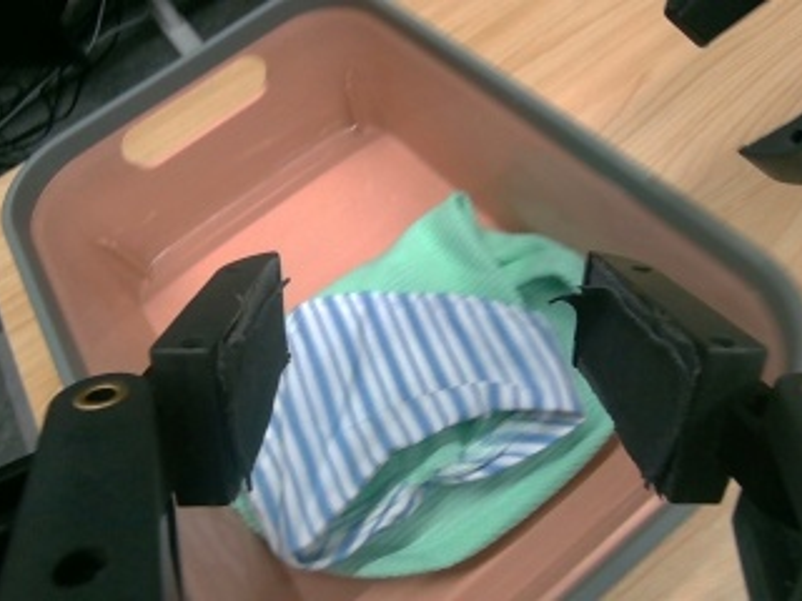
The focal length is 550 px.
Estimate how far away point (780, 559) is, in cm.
6.5
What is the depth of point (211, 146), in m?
0.289
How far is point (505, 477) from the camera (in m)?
0.214
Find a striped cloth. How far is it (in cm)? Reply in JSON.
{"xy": [414, 364], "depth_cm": 23.1}
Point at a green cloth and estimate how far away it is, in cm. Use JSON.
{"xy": [449, 256], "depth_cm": 25.4}
